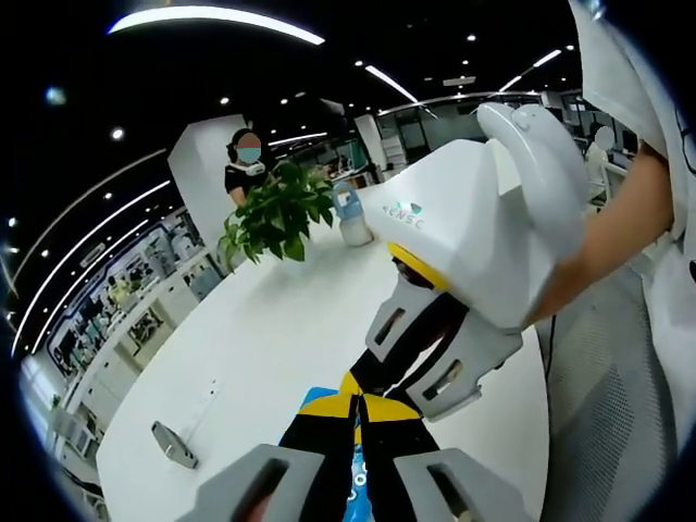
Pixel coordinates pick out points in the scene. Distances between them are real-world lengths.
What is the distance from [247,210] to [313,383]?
1.557 feet

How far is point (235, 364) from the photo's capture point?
0.435 m

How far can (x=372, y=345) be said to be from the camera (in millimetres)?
141

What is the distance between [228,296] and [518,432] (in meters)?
0.909

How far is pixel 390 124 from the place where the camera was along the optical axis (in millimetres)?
4276

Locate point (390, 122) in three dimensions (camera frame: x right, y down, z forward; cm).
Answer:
(68.3, -354.6, 424.9)

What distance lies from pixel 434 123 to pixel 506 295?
5.621m

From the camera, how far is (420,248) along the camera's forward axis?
62 mm

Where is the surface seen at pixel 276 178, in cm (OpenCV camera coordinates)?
(-23.2, -28.1, 56.3)

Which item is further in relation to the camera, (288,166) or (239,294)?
(239,294)

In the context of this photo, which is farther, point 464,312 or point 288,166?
point 288,166

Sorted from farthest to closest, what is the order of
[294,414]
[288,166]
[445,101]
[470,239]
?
[445,101], [288,166], [294,414], [470,239]

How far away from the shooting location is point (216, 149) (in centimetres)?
200.1

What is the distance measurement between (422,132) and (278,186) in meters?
5.086

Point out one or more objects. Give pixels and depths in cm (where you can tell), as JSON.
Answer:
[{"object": "pale bottle", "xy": [351, 216], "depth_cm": 67.2}, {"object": "blue container", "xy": [356, 483]}, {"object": "white table", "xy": [272, 349], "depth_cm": 44.4}, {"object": "leafy plant", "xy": [278, 212], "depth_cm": 51.4}]

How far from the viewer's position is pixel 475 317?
9.9 centimetres

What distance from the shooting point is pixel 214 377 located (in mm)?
417

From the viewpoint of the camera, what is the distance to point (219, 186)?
2.127m
